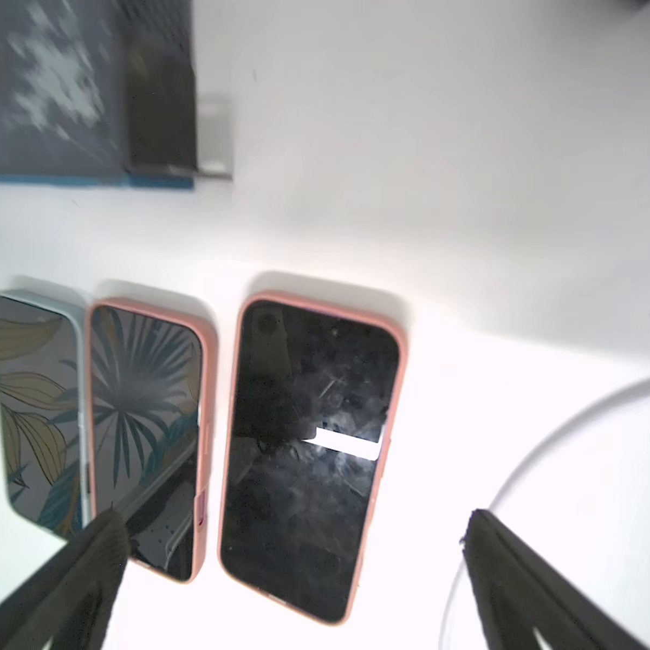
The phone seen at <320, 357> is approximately 74 millimeters in width.
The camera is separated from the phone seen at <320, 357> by 157 millimeters.
